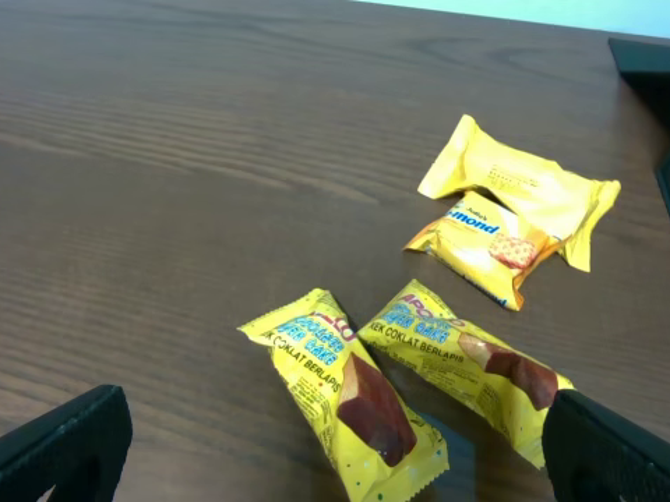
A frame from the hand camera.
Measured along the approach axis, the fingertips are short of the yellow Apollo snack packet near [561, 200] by 8 inches.
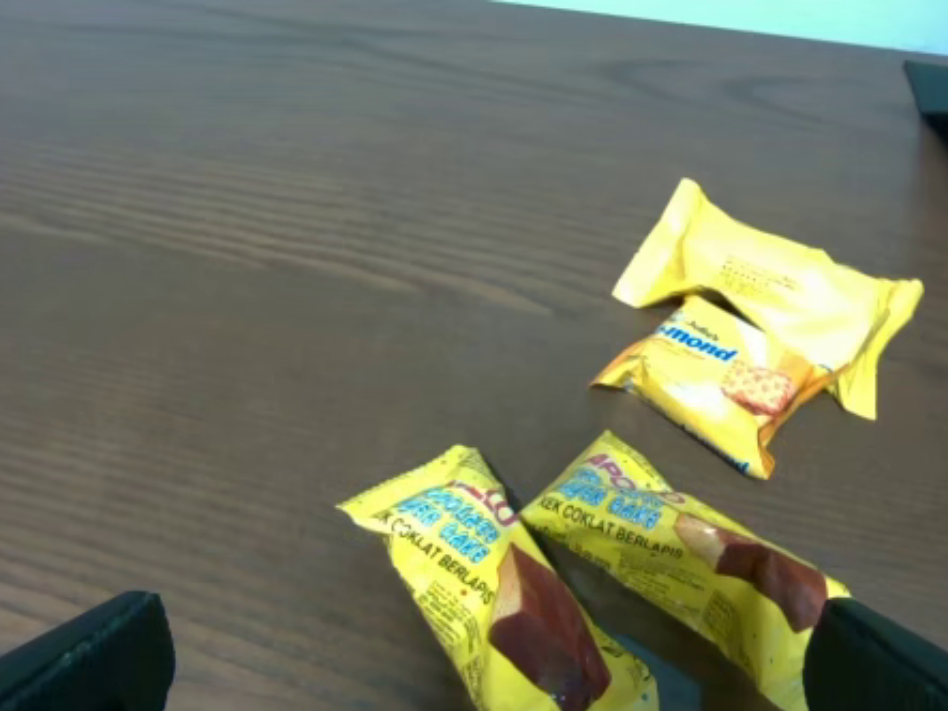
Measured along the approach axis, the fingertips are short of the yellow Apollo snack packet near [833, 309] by 8 inches.
